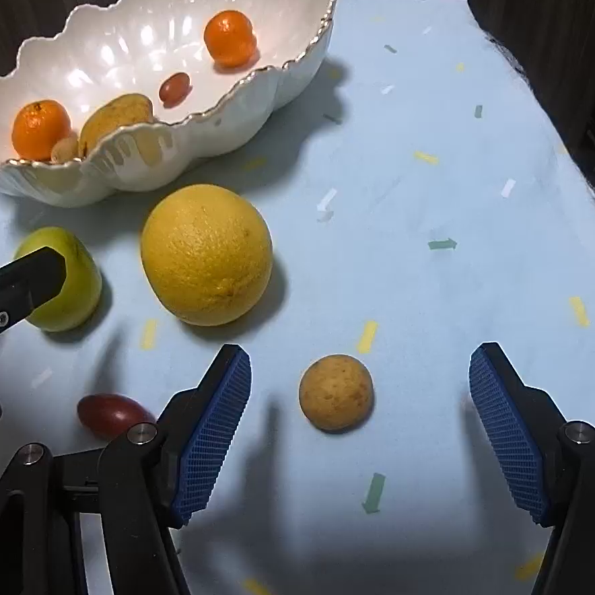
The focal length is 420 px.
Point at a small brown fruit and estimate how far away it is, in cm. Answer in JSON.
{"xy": [335, 392], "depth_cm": 13.3}
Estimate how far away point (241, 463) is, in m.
0.134
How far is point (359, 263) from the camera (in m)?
0.189
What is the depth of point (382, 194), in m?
0.215
